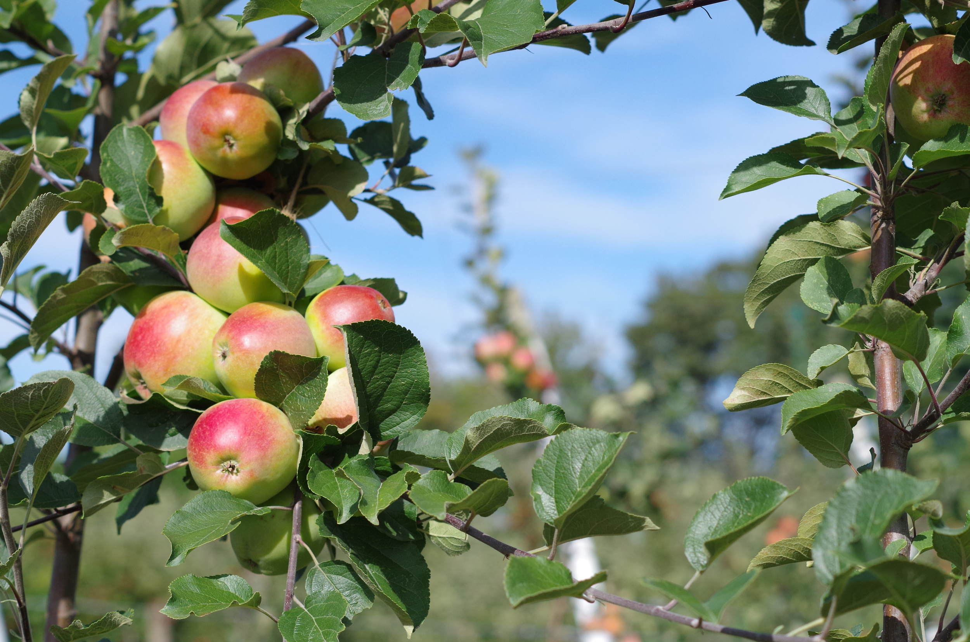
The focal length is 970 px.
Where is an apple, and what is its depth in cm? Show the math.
Position in the image: (243, 449)
Edge pixels: (188, 440), (299, 458)
Size in the image = √((299 − 188)² + (458 − 440)²) = 112 px
True size ≈ 6.9 cm
Depth = focal length × true size / size in the image = 970 × 6.9 / 112 = 59.8 cm
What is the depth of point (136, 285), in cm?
72.5
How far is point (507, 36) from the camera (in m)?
0.59
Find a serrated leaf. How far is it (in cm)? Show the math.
Position in the image: (205, 522)
Edge pixels: (170, 541), (245, 499)
Size in the image = √((245 − 170)² + (541 − 499)²) = 86 px
True size ≈ 5.1 cm
Depth = focal length × true size / size in the image = 970 × 5.1 / 86 = 57.5 cm
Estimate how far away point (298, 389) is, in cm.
60.9
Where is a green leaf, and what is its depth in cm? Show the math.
Position in the image: (798, 259)
Edge pixels: (744, 298), (854, 223)
Size in the image = √((854 − 744)² + (298 − 223)²) = 133 px
True size ≈ 9.0 cm
Depth = focal length × true size / size in the image = 970 × 9.0 / 133 = 65.6 cm
